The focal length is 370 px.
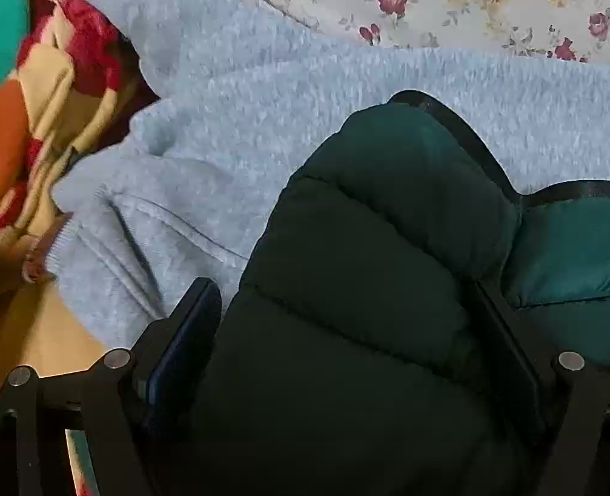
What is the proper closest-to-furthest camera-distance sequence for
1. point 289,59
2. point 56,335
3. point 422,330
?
point 422,330
point 56,335
point 289,59

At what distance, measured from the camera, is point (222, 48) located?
181 millimetres

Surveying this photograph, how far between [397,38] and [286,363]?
0.205 metres

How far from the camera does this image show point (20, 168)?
16.7cm

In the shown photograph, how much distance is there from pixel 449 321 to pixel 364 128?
0.212 ft

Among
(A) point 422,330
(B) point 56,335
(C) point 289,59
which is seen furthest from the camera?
(C) point 289,59

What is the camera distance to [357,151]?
0.358 ft

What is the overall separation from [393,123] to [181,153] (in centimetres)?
12.3

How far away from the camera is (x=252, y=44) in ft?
0.590

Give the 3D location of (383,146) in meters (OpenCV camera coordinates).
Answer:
(0.024, -0.031, 0.108)

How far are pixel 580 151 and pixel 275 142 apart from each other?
0.169 m

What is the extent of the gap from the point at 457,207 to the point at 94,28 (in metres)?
0.230

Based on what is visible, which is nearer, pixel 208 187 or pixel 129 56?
pixel 208 187

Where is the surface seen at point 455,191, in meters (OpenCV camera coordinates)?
(0.047, -0.017, 0.108)

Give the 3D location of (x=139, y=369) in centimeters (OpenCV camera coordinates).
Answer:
(-3.7, 2.8, 7.5)

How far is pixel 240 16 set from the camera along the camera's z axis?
0.176m

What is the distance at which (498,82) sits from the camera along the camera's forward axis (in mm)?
167

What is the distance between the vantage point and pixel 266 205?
18.0 centimetres

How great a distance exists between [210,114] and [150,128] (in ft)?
0.112

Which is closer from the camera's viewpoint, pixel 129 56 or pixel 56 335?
pixel 56 335

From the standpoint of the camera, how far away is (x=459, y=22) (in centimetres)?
18.5

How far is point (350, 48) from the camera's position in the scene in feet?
0.606

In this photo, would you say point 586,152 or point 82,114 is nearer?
point 586,152
